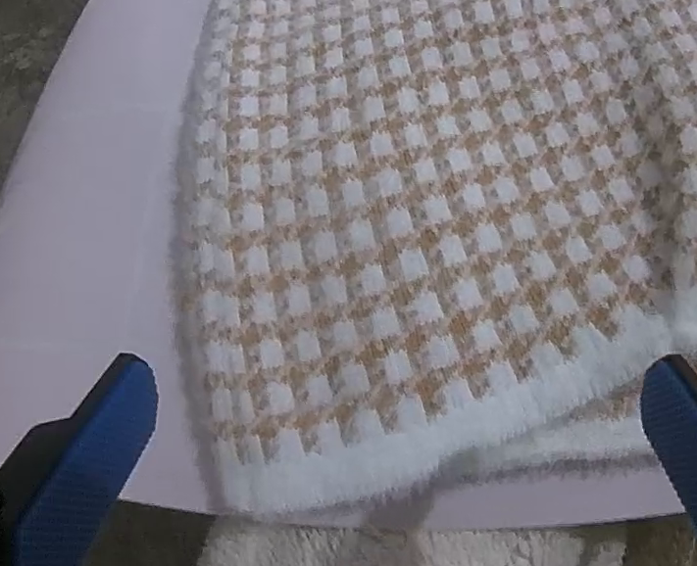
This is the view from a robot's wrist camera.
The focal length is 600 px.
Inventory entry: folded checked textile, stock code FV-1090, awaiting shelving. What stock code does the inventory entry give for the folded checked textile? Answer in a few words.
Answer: FV-1090
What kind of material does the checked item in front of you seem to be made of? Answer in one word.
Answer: Fabric
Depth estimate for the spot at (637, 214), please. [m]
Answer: 0.167m
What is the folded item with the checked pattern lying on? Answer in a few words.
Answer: A pale lilac sheet or board
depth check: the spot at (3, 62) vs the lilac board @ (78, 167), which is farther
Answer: the spot at (3, 62)
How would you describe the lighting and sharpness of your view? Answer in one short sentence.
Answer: The view is rather dim and slightly soft or grainy.
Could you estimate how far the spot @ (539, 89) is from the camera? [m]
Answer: 0.188m
